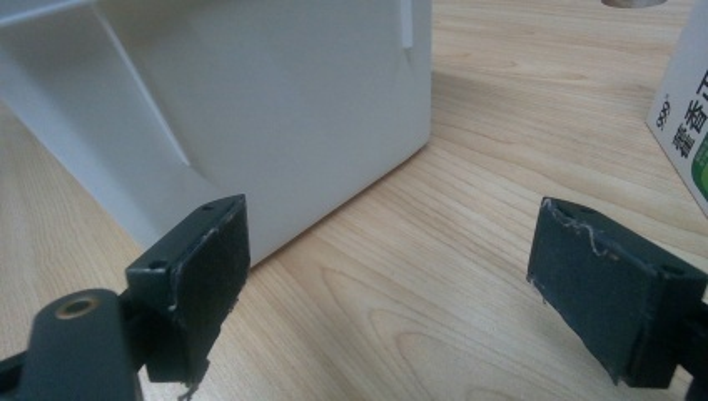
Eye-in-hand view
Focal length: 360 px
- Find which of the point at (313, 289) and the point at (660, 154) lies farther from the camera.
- the point at (660, 154)
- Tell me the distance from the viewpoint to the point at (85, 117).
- approx. 3.8 inches
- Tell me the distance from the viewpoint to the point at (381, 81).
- approx. 6.4 inches
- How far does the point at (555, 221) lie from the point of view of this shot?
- approx. 3.4 inches
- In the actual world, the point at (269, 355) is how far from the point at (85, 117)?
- approx. 3.9 inches
